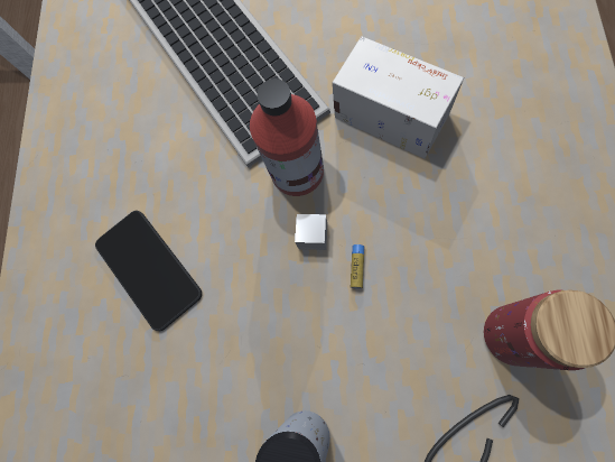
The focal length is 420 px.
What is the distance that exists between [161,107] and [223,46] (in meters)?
0.12

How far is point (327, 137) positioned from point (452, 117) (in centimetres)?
16.0

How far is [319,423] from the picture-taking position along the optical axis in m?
0.42

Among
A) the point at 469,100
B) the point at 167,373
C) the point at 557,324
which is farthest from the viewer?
the point at 469,100

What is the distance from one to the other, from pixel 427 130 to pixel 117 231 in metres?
0.40

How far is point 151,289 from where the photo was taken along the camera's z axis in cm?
50.6

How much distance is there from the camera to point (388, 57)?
1.583ft

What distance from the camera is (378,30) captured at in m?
0.58

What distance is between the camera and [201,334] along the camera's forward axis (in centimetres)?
49.3

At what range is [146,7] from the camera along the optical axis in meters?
0.62

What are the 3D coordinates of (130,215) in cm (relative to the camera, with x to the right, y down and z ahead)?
(-22.5, -1.9, 53.7)

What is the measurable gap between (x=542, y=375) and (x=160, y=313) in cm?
43.1

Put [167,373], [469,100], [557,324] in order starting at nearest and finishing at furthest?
[557,324]
[167,373]
[469,100]

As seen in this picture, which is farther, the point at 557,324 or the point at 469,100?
the point at 469,100

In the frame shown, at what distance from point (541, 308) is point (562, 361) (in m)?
0.04

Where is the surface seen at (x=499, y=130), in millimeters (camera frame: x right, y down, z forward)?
(239, -125, 525)

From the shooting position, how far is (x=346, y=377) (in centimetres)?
46.3

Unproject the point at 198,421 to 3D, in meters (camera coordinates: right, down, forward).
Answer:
(-0.121, 0.212, 0.467)

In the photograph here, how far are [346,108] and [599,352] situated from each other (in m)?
0.36

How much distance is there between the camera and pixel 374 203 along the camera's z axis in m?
0.52

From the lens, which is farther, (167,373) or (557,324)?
(167,373)

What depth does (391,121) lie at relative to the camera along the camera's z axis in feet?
1.60
